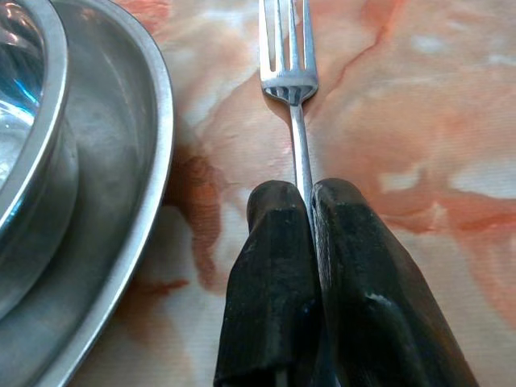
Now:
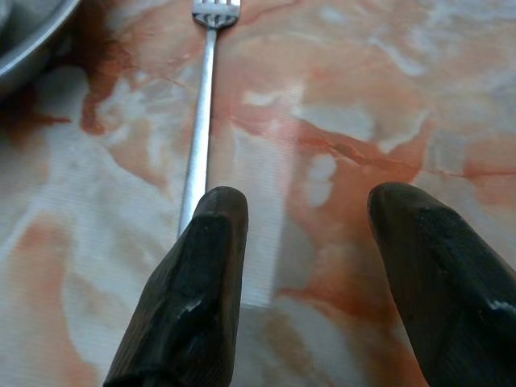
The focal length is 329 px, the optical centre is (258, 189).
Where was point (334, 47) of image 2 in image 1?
[454, 83]
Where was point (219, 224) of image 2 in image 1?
on the gripper
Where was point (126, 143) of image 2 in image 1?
hidden
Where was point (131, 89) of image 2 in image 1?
[242, 216]
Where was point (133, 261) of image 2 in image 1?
out of view
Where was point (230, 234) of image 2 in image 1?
on the gripper
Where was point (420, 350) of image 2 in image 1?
on the gripper
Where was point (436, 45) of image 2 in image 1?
out of view
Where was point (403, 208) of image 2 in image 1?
on the gripper
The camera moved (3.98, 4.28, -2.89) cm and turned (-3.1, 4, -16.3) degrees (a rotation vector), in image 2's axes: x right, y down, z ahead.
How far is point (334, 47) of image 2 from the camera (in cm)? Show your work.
In image 1: (454, 83)
Lens distortion: small
Without the rotation = (454, 83) rotated by (3.1, -4, 16.3) degrees = (450, 123)
Shift in x = 450 - 334 = 116 px
Pixels from centre = 450 - 258 = 192 px
Depth = (focal length · move right - pixels from centre · move ahead) / shift = (329 · 3.98 - 192 · (-2.89)) / 116 = (1309.42 - (-554.88)) / 116 = 1864.3 / 116 = 16.1 cm
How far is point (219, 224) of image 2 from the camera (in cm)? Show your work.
In image 1: it moves with the camera, so can't triangulate
Depth ≈ 7.0 cm
